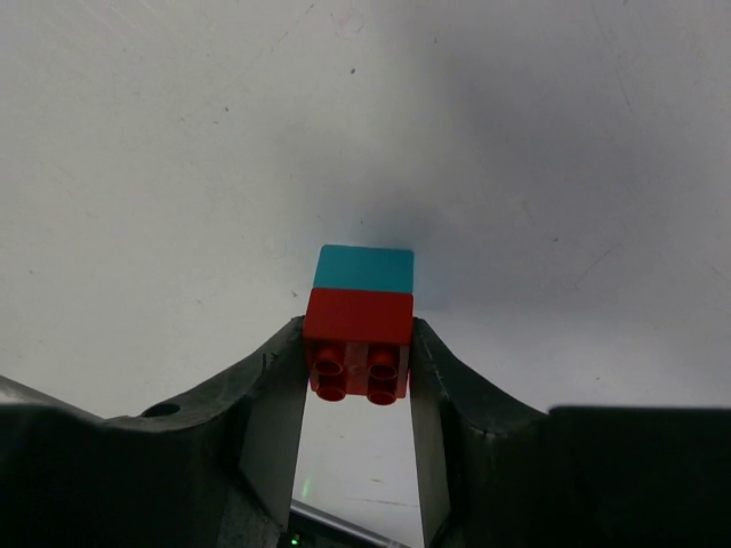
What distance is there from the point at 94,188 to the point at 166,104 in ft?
0.151

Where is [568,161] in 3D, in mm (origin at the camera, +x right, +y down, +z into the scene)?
(52, -30, 120)

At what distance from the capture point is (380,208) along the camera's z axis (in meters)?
0.138

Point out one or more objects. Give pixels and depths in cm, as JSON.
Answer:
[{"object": "red brick", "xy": [359, 330], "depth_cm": 13.1}, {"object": "teal brick", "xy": [364, 268], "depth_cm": 14.5}]

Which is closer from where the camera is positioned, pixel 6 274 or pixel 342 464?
pixel 6 274

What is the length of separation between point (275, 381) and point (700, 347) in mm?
165

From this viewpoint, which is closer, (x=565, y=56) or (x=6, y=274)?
(x=565, y=56)

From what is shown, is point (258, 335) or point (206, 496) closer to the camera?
point (206, 496)

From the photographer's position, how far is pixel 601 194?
4.98 inches

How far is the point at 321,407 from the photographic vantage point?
0.783 feet

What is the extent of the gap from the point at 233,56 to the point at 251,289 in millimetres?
88

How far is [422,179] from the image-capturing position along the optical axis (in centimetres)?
12.9

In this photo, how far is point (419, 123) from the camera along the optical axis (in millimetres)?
117

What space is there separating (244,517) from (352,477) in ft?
0.841

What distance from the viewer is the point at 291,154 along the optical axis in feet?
0.417

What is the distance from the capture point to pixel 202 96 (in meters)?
0.117

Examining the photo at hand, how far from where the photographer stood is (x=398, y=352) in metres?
0.133

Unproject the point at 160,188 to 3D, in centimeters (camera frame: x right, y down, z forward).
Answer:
(-6.8, -2.6, 14.1)
